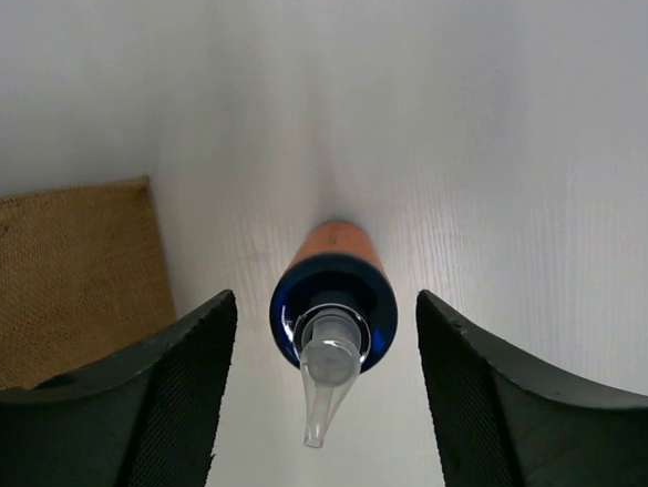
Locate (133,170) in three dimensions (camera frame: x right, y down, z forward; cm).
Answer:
(-13.6, -5.2, 31.2)

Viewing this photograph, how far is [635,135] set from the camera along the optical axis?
0.293m

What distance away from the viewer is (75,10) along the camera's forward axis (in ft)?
0.972

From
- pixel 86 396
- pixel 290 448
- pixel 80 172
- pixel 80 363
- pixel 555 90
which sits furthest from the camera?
pixel 290 448

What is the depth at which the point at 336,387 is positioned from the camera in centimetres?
14.1

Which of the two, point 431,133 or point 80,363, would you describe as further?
point 431,133

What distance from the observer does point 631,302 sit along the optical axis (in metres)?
0.311

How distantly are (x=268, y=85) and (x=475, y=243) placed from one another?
0.183 m

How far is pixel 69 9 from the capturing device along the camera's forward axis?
29.6cm

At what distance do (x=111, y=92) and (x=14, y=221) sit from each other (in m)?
0.149

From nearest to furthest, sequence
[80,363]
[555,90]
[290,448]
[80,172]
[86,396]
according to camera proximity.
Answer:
[86,396] → [80,363] → [555,90] → [80,172] → [290,448]

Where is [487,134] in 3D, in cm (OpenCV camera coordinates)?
(11.4, -7.5, 29.7)

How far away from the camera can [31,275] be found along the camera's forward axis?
0.691 feet

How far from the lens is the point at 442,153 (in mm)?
300

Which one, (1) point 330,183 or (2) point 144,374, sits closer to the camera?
(2) point 144,374

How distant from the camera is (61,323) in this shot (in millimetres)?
237

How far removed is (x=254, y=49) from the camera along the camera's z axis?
0.968ft

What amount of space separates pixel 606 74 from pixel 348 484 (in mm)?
356

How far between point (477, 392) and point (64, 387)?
7.5 cm

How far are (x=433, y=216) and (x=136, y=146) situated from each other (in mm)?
217

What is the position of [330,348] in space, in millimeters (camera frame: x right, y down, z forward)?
(2, 33, 138)

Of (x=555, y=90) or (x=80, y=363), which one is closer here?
(x=80, y=363)

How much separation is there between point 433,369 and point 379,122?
0.695 ft
